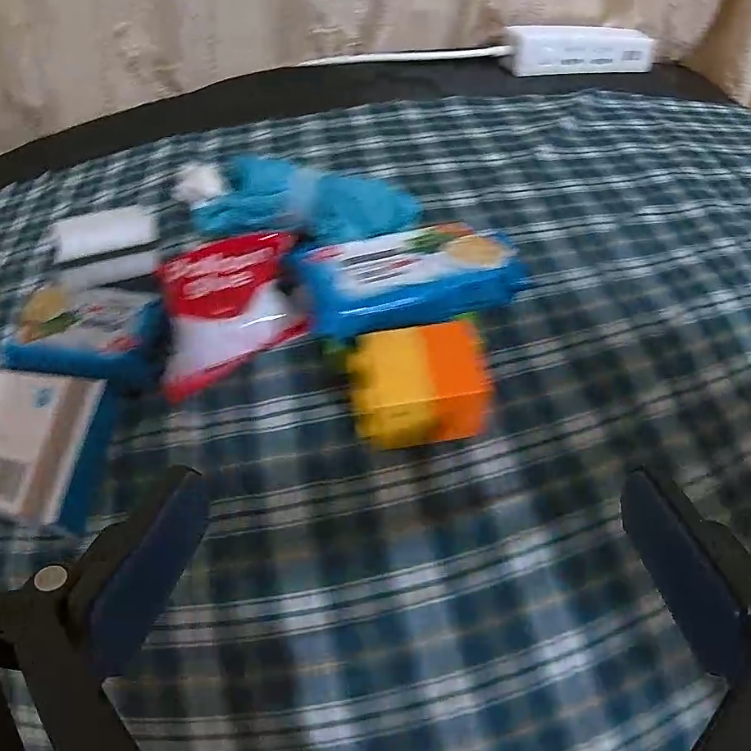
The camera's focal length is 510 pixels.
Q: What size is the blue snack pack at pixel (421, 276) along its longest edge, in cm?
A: Looks like 8.3 centimetres.
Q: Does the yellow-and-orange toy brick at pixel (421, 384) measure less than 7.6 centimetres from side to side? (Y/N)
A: Y
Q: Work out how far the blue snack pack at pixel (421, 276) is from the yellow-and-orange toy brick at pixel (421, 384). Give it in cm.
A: Around 4.3 centimetres, point to point.
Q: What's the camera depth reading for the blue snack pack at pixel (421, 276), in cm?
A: 18.7 centimetres, roughly.
